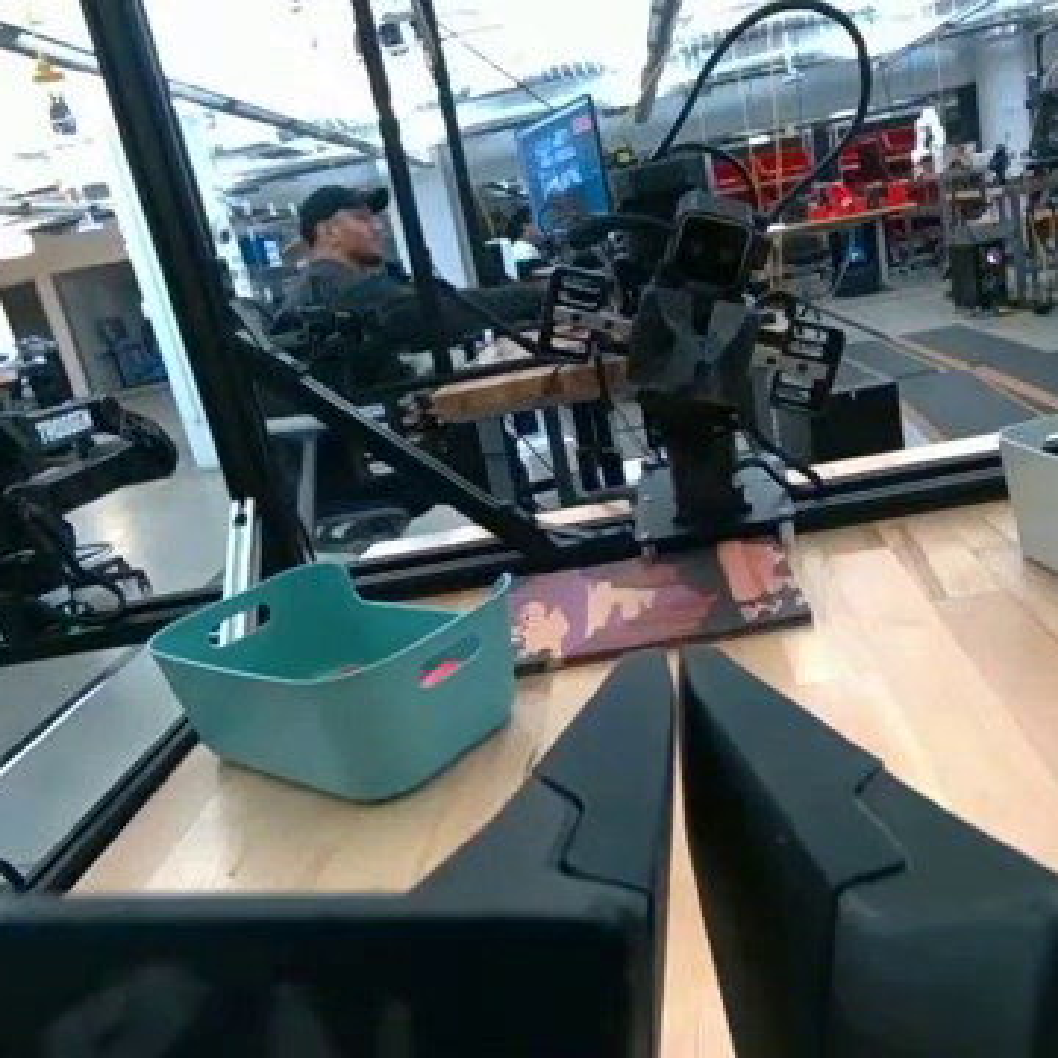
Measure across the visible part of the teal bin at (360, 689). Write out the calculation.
Real span ≈ 19.8 cm
Edges: (168, 683), (512, 683)
Span in pixels = 512 - 168 = 344 px
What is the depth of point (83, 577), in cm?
83.0
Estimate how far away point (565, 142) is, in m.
3.264
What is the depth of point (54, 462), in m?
0.791
